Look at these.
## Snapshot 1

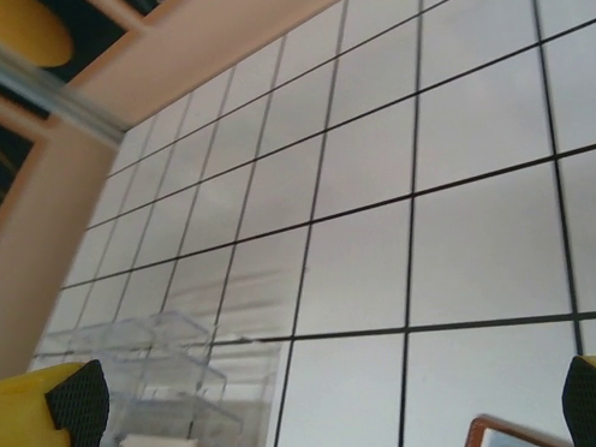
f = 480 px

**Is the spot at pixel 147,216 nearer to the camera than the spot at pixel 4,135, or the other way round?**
spot at pixel 147,216

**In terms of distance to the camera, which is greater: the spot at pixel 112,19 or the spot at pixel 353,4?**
spot at pixel 112,19

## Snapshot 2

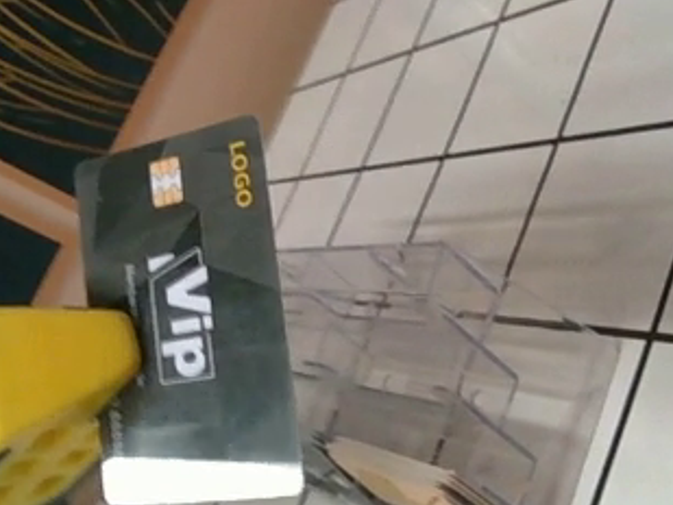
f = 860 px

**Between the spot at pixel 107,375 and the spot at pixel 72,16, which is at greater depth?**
spot at pixel 72,16

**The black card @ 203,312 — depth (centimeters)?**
19.6

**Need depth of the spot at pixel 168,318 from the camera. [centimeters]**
20.0

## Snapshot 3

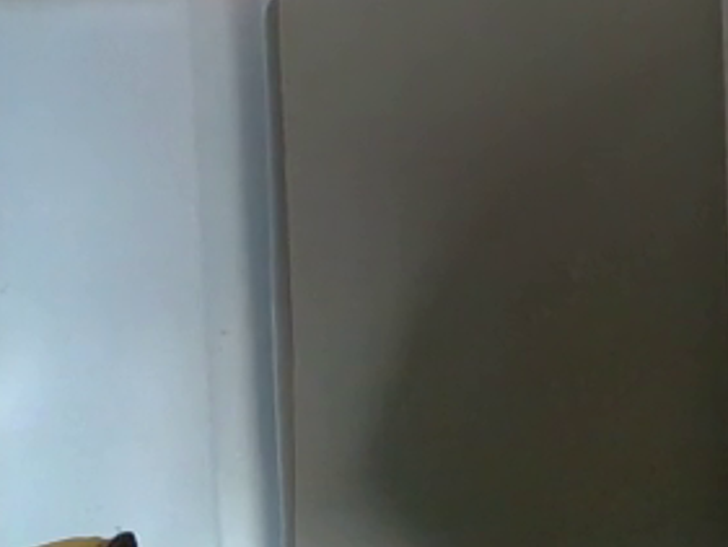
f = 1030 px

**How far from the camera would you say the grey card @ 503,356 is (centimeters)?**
10.0

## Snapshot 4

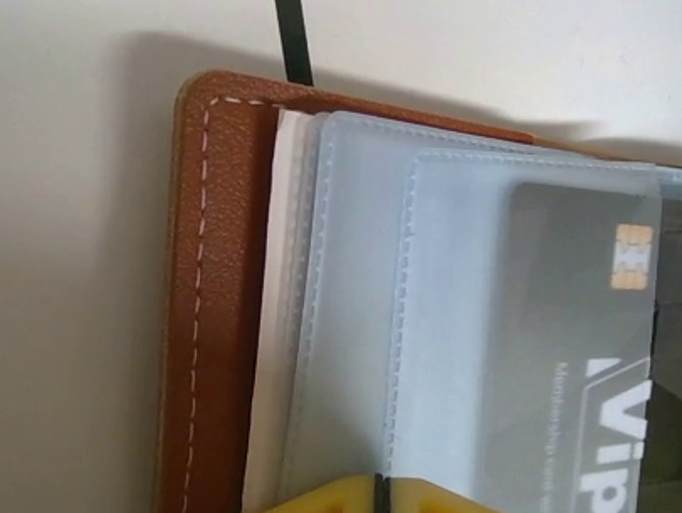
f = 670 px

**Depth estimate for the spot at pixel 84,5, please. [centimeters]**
7.6

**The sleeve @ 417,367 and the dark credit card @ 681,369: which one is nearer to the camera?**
sleeve

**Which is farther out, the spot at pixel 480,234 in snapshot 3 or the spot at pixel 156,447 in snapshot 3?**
spot at pixel 156,447 in snapshot 3

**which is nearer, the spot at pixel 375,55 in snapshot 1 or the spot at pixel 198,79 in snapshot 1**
spot at pixel 375,55 in snapshot 1

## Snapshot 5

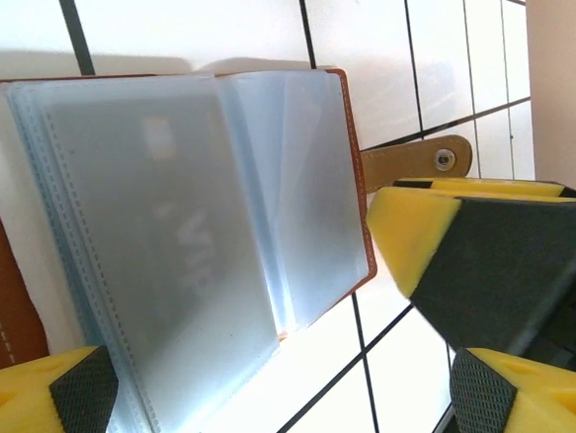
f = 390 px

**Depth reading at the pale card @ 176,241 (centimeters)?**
10.8

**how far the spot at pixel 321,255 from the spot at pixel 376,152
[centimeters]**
6.7

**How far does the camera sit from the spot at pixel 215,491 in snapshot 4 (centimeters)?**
8.2

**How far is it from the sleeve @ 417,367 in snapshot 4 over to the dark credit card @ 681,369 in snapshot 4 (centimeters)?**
6.1

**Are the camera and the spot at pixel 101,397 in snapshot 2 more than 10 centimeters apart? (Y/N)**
Y

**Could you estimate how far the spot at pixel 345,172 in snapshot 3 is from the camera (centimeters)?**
10.8

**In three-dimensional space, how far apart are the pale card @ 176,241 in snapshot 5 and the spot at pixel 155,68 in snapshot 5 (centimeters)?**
5.5

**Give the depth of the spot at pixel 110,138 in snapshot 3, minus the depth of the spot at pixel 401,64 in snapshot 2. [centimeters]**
-51.6

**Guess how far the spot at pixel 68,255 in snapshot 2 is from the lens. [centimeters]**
79.0

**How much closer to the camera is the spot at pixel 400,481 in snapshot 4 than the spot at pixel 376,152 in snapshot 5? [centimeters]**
10.8

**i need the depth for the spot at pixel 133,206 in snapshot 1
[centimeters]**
68.9

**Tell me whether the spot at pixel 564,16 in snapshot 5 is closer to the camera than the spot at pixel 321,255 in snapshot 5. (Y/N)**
N

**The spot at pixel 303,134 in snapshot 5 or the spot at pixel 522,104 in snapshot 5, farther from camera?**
spot at pixel 522,104 in snapshot 5

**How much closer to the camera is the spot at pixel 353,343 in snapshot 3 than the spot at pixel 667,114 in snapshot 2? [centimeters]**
27.3

